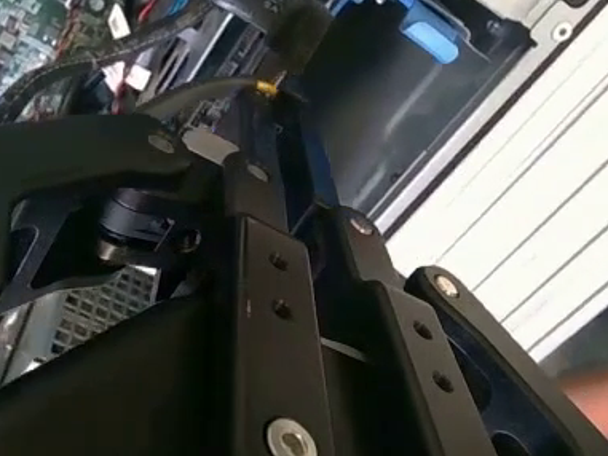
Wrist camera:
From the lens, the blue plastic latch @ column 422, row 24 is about 6.5 inches away.
